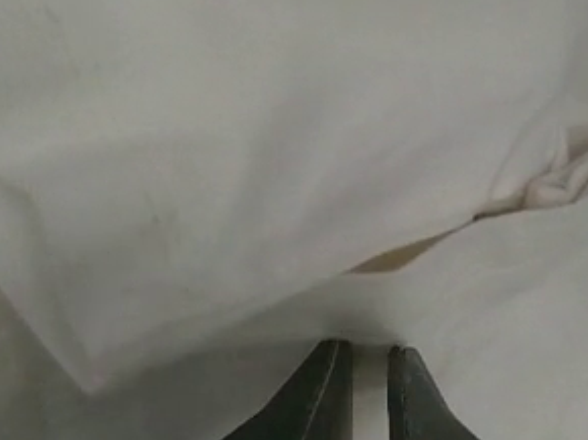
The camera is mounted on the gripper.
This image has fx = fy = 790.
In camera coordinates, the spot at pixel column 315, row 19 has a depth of 5.6 inches.
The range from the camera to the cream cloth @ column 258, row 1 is 5.4 inches.
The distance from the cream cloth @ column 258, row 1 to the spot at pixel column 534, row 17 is 2.4 inches.
